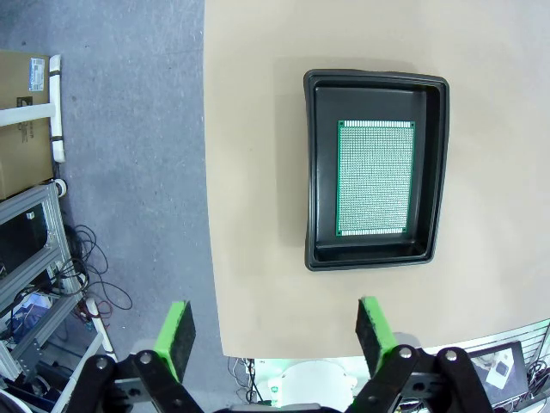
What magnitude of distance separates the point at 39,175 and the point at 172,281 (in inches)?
31.23

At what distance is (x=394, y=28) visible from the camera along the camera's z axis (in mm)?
249

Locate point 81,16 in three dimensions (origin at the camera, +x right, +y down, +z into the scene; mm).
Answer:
(-831, -830, 949)

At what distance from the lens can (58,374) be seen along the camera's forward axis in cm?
135.6

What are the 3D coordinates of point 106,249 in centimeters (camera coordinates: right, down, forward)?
(-81.0, 19.0, 132.8)

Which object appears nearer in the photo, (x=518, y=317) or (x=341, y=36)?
(x=341, y=36)

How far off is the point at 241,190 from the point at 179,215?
1.018 m

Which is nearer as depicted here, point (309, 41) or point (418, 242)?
point (309, 41)

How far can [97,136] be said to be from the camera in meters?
1.141

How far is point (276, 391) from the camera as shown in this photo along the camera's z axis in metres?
0.559

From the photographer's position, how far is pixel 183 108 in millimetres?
1104

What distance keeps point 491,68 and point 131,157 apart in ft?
4.062

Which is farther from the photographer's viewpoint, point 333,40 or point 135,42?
point 135,42

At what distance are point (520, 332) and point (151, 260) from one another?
4.681 feet

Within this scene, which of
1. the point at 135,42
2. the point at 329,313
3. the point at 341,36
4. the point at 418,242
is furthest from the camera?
the point at 135,42

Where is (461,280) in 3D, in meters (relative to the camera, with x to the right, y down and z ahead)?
(0.242, 0.091, 0.344)

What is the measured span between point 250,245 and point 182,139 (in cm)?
93.5

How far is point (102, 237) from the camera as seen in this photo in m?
1.304

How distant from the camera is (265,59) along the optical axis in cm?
26.4

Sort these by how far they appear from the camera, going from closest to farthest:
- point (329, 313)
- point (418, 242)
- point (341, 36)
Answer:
point (341, 36)
point (418, 242)
point (329, 313)

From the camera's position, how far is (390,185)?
0.992ft

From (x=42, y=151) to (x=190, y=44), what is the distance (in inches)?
31.59

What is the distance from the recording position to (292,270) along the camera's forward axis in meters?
0.339
